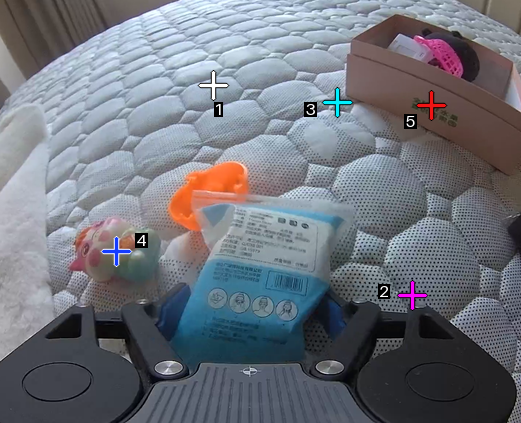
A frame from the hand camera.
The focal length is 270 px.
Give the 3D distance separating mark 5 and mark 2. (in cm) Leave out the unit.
17.1
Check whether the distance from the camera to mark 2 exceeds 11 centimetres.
Yes.
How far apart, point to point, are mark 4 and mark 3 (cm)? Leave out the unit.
23.8
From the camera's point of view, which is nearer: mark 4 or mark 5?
mark 4
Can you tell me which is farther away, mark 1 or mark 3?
mark 1
